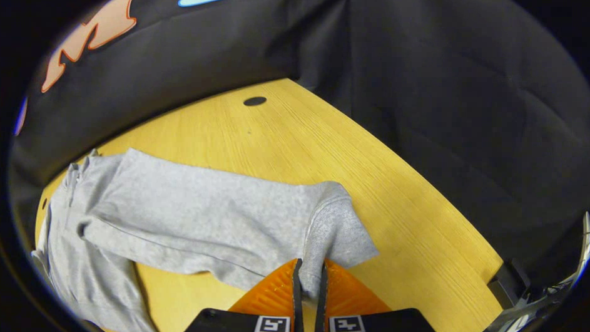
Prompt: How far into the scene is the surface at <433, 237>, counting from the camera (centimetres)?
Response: Maybe 16.9 centimetres.

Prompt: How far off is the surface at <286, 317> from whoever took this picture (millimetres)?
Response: It's about 60 millimetres away.

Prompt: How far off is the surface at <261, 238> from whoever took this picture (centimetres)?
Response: Estimated at 18.1 centimetres.

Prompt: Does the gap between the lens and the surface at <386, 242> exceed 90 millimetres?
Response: yep

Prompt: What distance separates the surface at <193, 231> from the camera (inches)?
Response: Approximately 7.5 inches.

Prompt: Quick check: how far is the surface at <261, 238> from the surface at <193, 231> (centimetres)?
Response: It's about 8.1 centimetres.

